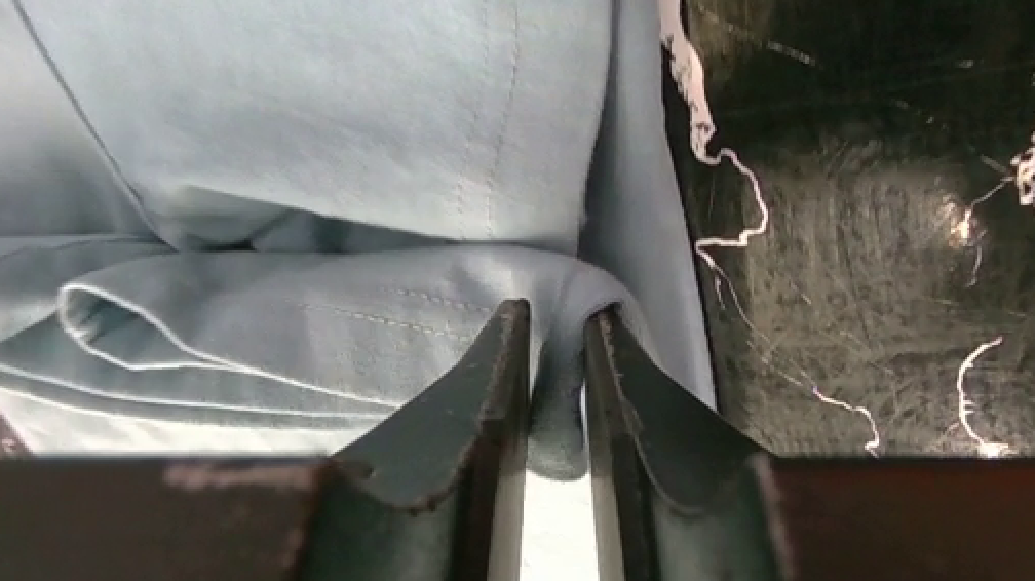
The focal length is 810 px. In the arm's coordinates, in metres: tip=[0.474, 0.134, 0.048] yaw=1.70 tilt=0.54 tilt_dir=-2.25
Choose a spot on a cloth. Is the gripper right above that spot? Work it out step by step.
Cloth: pixel (280, 60)
Where the gripper would land: (572, 294)
Error right in the picture: about -0.073 m
Error up in the picture: about 0.035 m
Picture right, in the arm's axes = (cos(yaw), sin(yaw)) = (cos(1.70), sin(1.70)) = (-0.129, 0.992)
Picture up, in the arm's axes = (-sin(yaw), cos(yaw)) = (-0.992, -0.129)
Move = error right * picture right + error up * picture up = -0.073 * (-0.129, 0.992) + 0.035 * (-0.992, -0.129) = (-0.025, -0.077) m
Target = tip + move = (0.474, 0.134) + (-0.025, -0.077) = (0.449, 0.057) m
Distance to move = sqrt((-0.025)^2 + (-0.077)^2) = 0.081 m
Lined up (within 0.02 m)? 0.081 >= 0.02, so no
